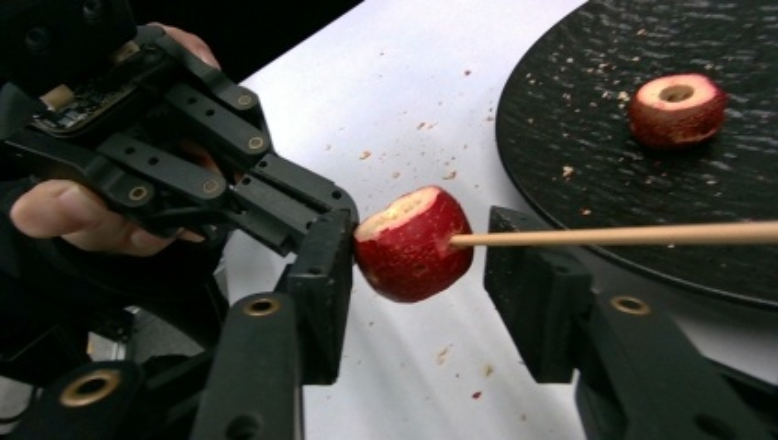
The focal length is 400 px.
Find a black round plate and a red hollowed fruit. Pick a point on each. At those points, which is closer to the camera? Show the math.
Black round plate: at (595, 182), depth ≈ 15.8 cm
Red hollowed fruit: at (411, 264), depth ≈ 8.7 cm
Compare the depths: 8.7 < 15.8
Answer: red hollowed fruit
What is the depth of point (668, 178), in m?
0.149
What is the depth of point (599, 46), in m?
0.207
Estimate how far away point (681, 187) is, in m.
0.144
